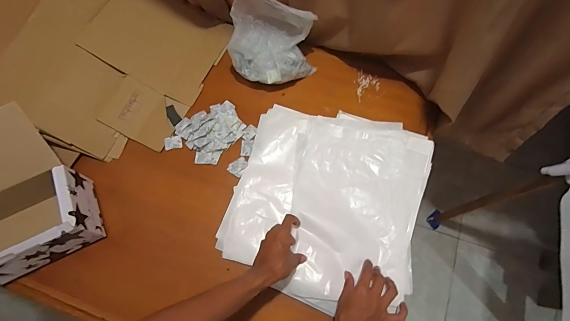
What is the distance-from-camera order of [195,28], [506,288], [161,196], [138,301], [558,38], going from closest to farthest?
[558,38], [138,301], [161,196], [195,28], [506,288]

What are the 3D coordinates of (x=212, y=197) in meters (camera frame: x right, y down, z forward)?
(-0.164, 0.082, 0.740)

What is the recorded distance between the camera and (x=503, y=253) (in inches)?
55.56

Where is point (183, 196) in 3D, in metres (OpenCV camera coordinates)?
(-0.233, 0.080, 0.746)

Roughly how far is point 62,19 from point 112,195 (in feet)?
1.45

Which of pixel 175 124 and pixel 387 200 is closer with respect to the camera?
pixel 387 200

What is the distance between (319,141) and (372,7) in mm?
295

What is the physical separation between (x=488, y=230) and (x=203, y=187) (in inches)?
51.58

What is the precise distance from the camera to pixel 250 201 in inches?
28.49

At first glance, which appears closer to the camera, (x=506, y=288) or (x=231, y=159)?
(x=231, y=159)

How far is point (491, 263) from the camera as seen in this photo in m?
1.40

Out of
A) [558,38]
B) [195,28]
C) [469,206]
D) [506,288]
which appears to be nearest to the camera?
[558,38]

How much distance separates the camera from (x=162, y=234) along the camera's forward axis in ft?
2.35

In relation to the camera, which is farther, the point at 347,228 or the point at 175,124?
the point at 175,124

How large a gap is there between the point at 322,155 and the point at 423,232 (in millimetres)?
904

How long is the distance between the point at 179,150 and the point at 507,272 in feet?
4.72

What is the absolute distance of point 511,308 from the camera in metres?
1.37

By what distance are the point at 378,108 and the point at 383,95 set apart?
3.5 centimetres

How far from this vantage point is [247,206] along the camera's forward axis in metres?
0.72

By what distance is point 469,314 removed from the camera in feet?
4.51

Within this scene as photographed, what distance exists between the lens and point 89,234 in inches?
26.48

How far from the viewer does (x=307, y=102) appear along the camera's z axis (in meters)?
0.82

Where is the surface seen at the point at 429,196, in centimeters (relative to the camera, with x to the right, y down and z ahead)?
(74.2, 18.3, 168.5)
